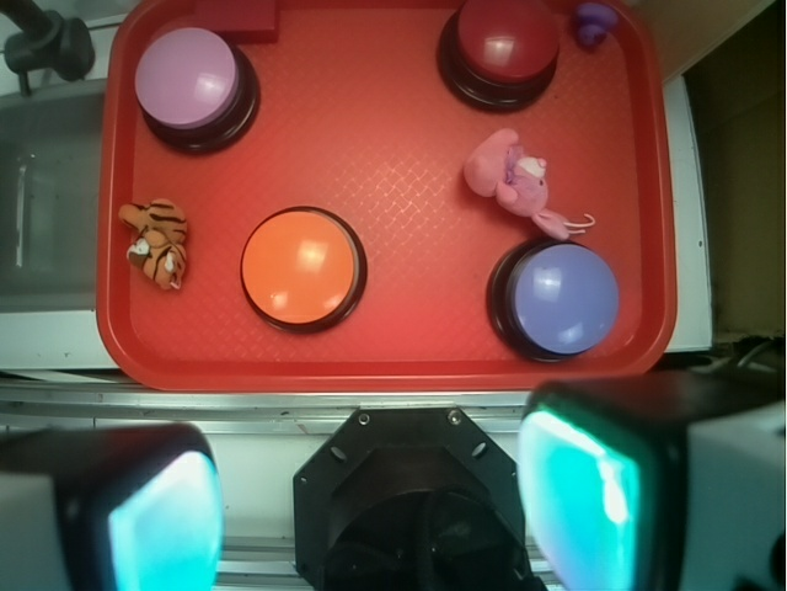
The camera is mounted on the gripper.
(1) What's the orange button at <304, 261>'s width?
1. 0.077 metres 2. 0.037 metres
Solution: 1.
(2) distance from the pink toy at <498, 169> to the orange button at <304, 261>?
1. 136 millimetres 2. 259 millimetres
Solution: 1.
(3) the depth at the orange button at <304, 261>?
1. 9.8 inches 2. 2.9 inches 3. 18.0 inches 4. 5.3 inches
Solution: 1.
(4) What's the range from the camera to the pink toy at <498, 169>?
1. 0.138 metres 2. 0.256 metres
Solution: 2.
